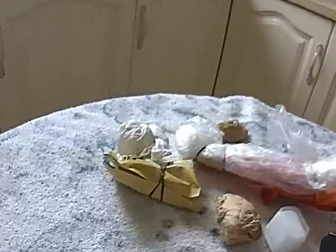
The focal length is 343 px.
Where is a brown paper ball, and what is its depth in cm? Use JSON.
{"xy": [237, 218], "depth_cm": 21.3}
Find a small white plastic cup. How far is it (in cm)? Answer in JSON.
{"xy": [287, 233], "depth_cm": 20.5}
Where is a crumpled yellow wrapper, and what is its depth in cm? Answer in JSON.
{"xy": [156, 180], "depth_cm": 24.0}
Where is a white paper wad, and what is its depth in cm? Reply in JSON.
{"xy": [137, 137], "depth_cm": 25.9}
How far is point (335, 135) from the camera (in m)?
0.356
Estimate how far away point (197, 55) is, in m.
1.122
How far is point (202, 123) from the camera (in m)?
0.295
